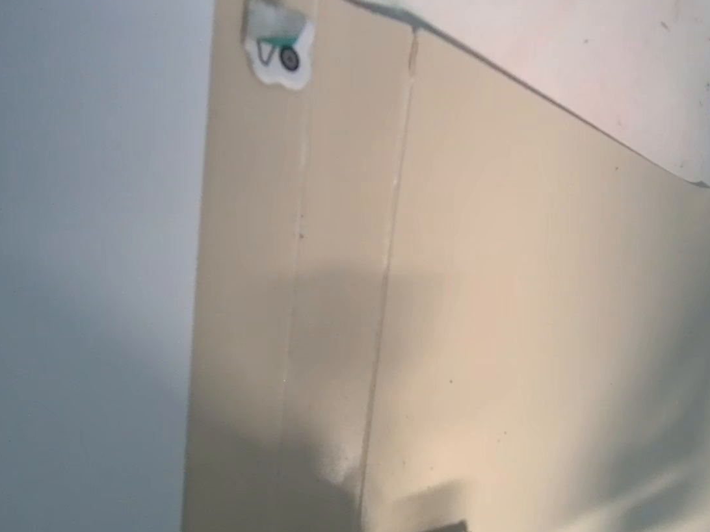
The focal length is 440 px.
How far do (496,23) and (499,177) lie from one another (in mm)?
31

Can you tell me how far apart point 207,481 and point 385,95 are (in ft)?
0.235

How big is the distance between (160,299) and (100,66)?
3.0 centimetres

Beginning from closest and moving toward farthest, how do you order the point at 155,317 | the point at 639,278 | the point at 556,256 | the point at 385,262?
the point at 155,317, the point at 385,262, the point at 556,256, the point at 639,278

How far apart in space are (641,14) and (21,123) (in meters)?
0.159

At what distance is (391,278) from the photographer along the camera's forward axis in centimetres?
8.8

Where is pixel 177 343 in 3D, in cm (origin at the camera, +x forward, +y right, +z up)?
(6.7, -2.7, -1.1)

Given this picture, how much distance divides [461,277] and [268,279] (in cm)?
4.6

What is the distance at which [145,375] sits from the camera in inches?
2.56

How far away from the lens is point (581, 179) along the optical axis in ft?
0.395

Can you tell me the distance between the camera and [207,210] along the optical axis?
0.070 m

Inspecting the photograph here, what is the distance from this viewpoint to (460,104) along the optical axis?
96 millimetres

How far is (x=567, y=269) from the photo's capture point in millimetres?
120

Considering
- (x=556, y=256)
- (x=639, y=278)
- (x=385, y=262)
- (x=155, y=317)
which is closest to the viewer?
(x=155, y=317)

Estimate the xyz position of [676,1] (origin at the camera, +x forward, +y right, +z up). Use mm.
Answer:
(148, 105, 79)

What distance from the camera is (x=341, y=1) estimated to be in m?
0.082

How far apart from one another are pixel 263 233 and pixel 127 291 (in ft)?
0.071

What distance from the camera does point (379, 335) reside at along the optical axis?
87 millimetres

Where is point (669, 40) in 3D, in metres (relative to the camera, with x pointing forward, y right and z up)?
(0.147, 0.103, 0.068)

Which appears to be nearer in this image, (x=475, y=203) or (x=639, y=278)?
(x=475, y=203)

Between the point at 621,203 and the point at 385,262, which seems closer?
the point at 385,262

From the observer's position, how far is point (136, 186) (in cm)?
6.5
